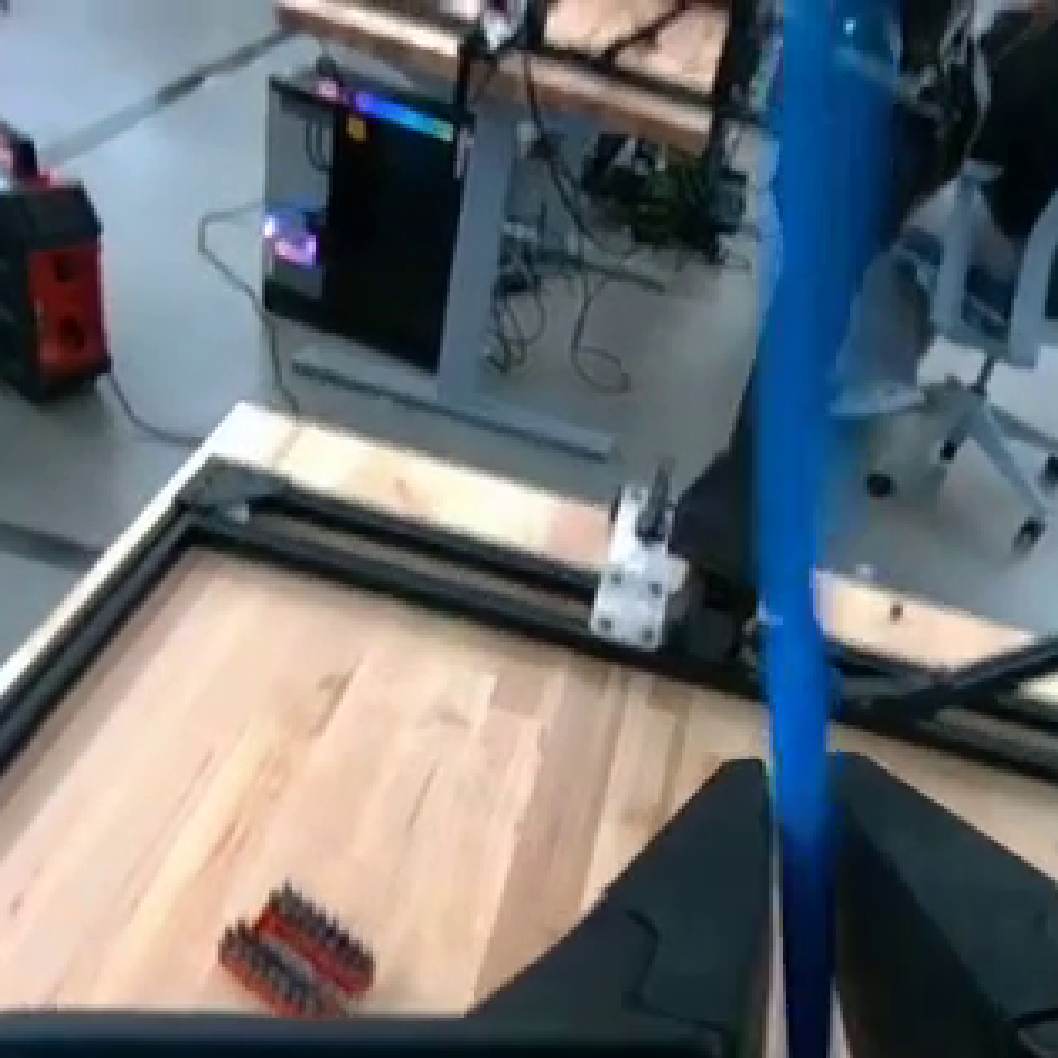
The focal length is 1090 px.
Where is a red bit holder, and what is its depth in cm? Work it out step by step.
Location: (297, 921)
Edges: (266, 903), (371, 981)
Size in pixels = √((371 - 266)² + (981 - 903)²) = 131 px
Real size ≈ 6.6 cm
Depth = focal length · real size / size in pixels = 1090 · 6.6 / 131 = 54.9 cm
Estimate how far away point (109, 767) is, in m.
0.603
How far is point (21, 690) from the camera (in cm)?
61.2
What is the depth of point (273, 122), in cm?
228.7
